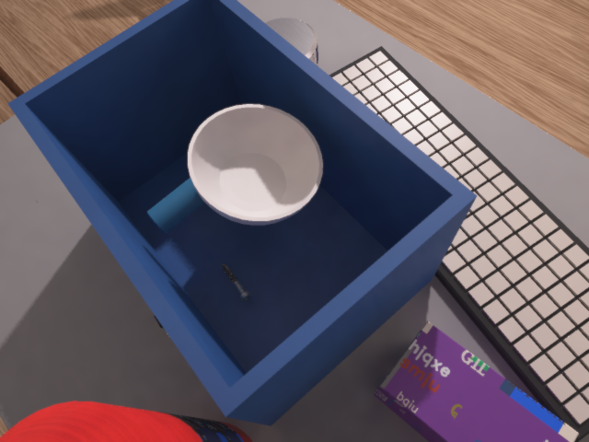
relative depth the bowl at x=255, y=164 wrt the box at x=463, y=397: 7.0 centimeters.
depth to point x=523, y=397: 32.3 centimeters.
estimated depth of the keyboard at x=497, y=246: 43.6 centimeters.
point x=312, y=416 vs point x=410, y=180 closest: Point x=410, y=180.
measured depth of the bolt at x=236, y=284: 44.8 centimeters.
point x=62, y=59 depth (from camera): 192.6 centimeters.
